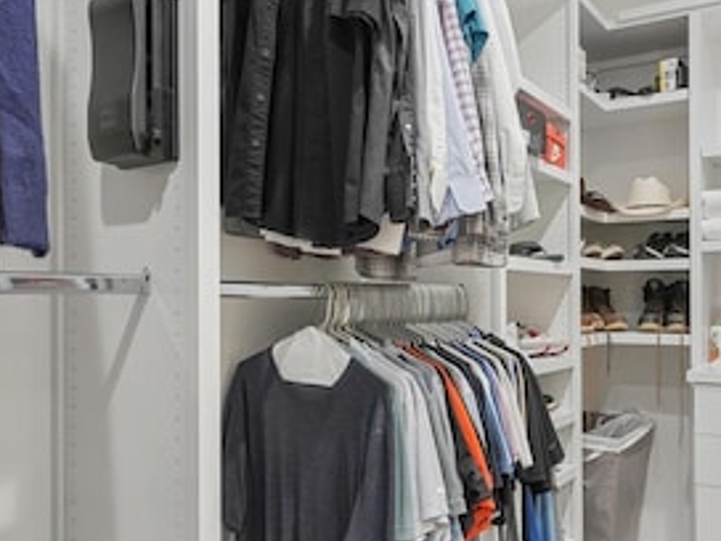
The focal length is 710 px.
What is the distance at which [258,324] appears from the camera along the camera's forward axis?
1619mm

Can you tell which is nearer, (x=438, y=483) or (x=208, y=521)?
(x=208, y=521)

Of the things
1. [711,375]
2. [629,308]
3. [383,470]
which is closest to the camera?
[383,470]

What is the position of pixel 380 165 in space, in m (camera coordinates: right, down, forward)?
(0.04, -0.17, 1.21)

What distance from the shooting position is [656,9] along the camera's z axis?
257 centimetres

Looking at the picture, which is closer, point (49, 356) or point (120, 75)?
point (120, 75)

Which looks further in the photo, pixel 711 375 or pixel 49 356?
pixel 711 375

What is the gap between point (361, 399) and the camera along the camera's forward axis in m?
1.30

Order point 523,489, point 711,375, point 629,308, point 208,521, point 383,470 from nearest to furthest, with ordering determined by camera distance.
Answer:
point 208,521
point 383,470
point 523,489
point 711,375
point 629,308

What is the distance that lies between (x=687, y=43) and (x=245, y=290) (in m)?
2.27

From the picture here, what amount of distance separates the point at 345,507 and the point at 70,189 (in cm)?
71

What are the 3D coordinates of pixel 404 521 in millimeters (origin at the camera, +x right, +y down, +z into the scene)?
(83, 443, 1220)

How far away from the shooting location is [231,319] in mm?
1561

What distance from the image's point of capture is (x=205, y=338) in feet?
3.50

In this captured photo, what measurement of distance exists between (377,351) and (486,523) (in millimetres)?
412

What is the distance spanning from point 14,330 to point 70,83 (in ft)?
1.32

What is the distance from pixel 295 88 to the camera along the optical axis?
130 cm

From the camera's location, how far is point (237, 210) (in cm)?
127

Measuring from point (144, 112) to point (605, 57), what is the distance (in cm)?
249

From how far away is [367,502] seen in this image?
122cm

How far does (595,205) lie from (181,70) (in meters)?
1.97

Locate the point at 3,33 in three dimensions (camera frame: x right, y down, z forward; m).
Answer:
(-0.36, -0.24, 0.83)

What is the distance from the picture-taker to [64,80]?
124 centimetres
